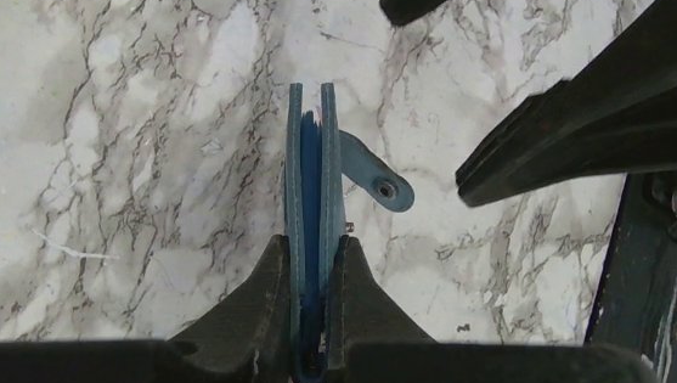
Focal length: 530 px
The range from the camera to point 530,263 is 35 cm.
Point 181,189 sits 27 cm from the camera.
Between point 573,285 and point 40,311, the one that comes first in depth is point 40,311.
